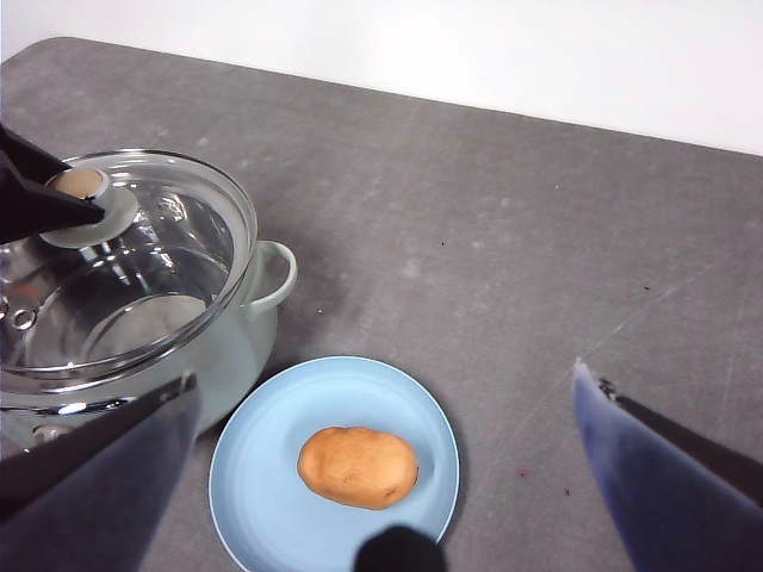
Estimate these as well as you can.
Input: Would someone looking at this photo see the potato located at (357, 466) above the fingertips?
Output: no
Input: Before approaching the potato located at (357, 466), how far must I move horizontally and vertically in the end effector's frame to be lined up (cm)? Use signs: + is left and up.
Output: (2.5, -20.1)
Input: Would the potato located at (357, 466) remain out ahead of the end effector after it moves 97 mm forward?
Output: yes
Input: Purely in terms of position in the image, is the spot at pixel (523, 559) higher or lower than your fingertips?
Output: lower
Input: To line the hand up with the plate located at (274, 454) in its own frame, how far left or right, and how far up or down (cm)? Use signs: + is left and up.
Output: (9.9, -23.1)
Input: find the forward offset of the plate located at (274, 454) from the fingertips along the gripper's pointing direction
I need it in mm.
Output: 262
